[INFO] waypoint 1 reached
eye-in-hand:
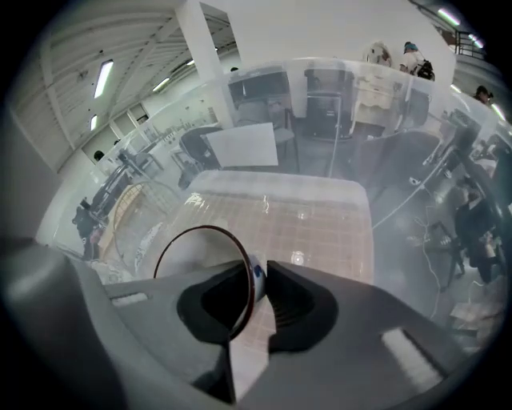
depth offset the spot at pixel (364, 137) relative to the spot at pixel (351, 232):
-3 in.
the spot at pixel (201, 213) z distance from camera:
14 in.
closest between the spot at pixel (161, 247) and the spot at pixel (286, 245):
The spot at pixel (286, 245).
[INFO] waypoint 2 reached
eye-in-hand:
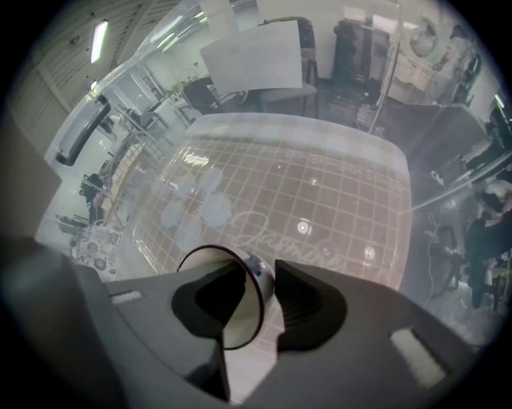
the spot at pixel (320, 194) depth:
7 in.
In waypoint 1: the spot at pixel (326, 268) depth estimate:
8 in.
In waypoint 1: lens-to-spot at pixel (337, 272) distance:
8 in.
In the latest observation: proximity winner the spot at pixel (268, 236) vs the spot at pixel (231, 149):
The spot at pixel (268, 236).
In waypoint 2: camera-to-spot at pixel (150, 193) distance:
11 in.
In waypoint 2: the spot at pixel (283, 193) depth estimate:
7 in.
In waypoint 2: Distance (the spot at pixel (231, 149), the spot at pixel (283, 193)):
6 in.
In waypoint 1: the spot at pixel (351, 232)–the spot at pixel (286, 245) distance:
6 in.
